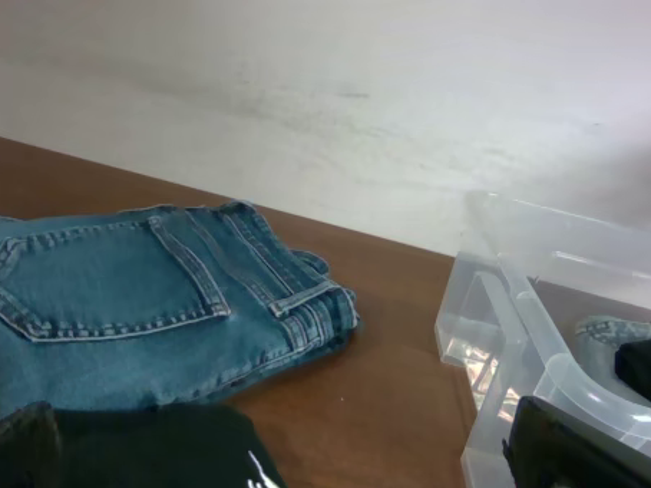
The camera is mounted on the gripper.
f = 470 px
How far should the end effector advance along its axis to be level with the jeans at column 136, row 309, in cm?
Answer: 19.3
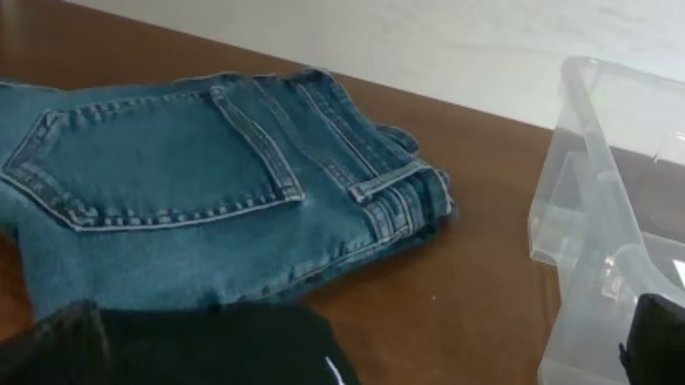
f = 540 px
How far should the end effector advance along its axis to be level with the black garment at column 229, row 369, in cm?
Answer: 10.1
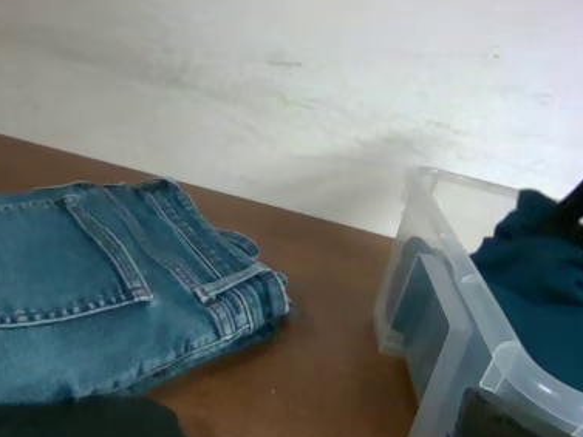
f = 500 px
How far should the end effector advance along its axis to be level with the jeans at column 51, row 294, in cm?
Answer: 19.3
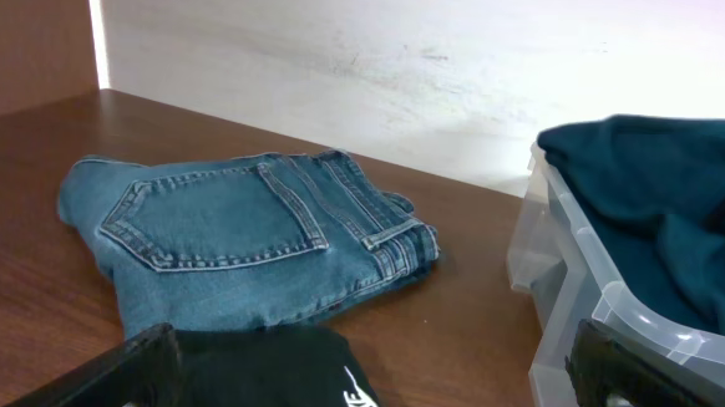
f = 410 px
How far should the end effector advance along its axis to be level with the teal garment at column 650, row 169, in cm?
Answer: 22.8
